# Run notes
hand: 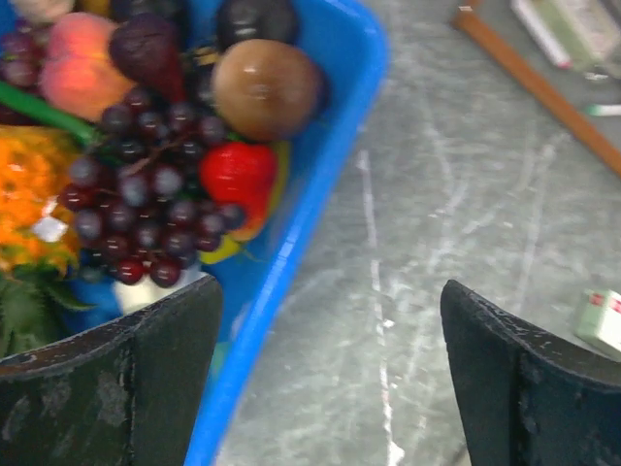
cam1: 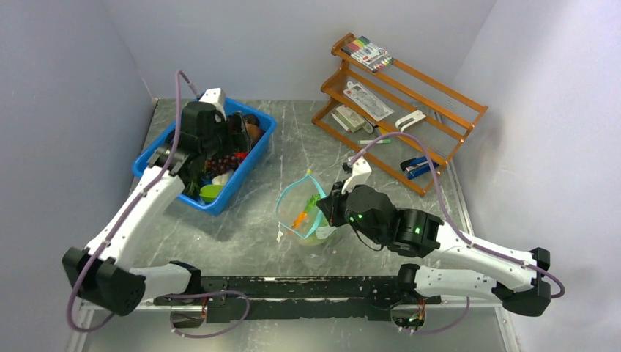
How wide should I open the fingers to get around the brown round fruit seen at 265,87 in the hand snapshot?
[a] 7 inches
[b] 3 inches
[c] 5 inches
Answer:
[b]
